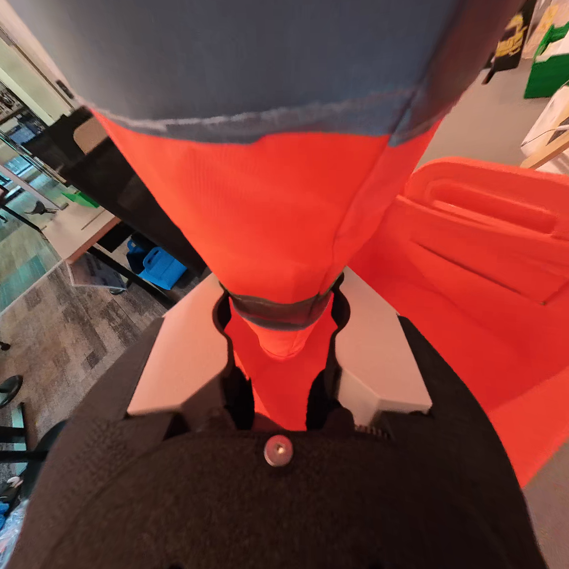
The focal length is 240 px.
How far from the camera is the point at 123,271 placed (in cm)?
164.0

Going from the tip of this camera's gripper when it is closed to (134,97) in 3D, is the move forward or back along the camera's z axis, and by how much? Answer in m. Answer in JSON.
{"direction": "back", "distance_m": 0.112}

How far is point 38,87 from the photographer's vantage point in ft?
8.296

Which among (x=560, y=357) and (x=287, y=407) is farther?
(x=287, y=407)

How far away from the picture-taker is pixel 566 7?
85.2 cm

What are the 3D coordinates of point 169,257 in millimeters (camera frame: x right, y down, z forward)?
(-852, -197, 1772)

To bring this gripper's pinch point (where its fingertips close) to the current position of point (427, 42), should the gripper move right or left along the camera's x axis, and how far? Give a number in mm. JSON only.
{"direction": "right", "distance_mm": 21}

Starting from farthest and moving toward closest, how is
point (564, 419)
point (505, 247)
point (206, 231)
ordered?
point (505, 247), point (564, 419), point (206, 231)

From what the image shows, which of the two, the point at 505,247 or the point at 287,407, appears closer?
the point at 505,247

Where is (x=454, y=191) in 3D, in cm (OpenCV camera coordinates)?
(19.2, -10.5, 26.9)

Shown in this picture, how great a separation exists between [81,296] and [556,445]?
9.882 feet

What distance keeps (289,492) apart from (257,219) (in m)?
0.057

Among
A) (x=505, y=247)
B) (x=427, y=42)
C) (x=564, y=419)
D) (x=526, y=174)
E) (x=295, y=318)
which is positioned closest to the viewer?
(x=427, y=42)

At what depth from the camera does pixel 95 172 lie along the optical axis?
0.579 metres

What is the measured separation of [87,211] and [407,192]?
68.55 inches

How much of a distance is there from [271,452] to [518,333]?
440 millimetres

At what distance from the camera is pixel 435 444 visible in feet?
0.178

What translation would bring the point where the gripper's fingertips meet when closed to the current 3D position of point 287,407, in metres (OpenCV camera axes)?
(0.005, 0.221, 0.249)

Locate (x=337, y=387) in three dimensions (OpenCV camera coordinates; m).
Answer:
(0.016, 0.031, 0.073)

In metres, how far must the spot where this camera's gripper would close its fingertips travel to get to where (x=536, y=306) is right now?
0.341

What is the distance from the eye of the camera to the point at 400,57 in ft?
0.118

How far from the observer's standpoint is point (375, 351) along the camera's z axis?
77 mm

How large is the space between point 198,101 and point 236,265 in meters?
0.045

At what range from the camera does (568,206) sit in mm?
198

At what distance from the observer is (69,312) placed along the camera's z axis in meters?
2.215

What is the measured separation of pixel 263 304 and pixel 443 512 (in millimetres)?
76

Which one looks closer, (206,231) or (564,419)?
(206,231)
